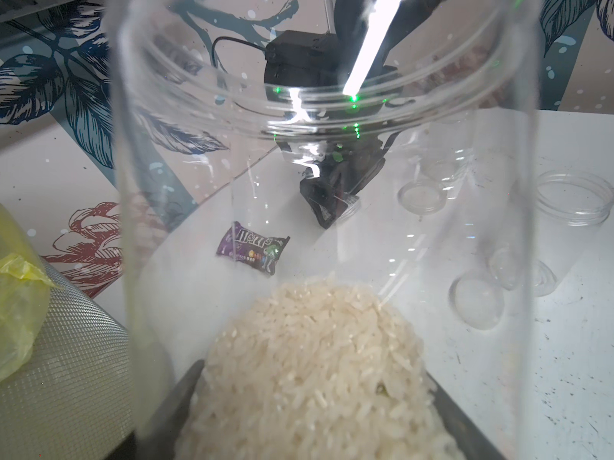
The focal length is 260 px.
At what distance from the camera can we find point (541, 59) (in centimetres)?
48.9

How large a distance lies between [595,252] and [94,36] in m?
0.729

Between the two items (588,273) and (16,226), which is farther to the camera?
(588,273)

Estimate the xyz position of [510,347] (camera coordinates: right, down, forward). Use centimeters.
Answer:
(19.6, 10.6, 25.2)

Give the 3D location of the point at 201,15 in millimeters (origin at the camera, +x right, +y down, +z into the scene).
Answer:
(-202, -383, 484)

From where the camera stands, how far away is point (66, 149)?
1.320 ft

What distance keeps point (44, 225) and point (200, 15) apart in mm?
440

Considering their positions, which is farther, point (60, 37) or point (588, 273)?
point (60, 37)

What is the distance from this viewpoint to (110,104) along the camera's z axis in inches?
16.75

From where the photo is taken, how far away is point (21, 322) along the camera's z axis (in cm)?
15.3

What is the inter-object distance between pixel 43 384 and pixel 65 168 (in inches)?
14.37

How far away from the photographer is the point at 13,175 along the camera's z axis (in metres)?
0.368

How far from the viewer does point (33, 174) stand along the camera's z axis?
15.10 inches

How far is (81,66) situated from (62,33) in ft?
0.132

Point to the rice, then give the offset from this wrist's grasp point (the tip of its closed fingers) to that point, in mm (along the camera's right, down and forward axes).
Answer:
(316, 358), offset (3, -17, -27)

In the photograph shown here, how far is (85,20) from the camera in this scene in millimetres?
374

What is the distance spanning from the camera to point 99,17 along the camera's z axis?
38.3cm
